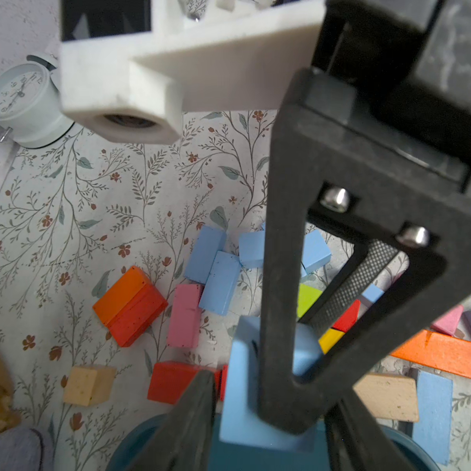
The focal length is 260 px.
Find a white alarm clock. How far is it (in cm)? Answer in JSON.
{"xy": [22, 100], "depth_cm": 37.7}
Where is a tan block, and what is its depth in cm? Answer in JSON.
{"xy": [388, 396], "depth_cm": 20.8}
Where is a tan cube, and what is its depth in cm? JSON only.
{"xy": [90, 380], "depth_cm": 24.4}
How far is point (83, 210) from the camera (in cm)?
34.2
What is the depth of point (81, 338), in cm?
28.9
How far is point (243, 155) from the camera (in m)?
0.333
